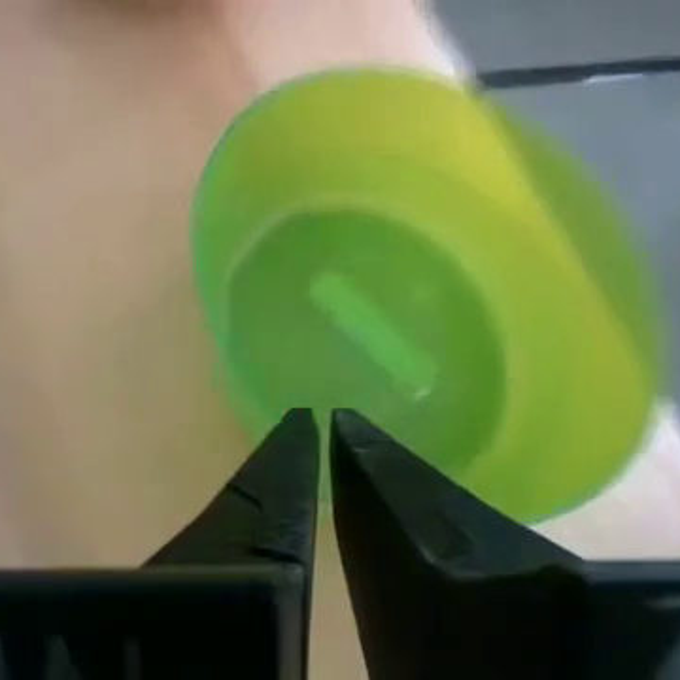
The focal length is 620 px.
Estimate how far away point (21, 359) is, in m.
0.151
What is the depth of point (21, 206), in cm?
16.7
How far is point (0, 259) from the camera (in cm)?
16.0
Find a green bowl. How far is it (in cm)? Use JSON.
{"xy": [424, 282], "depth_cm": 17.9}
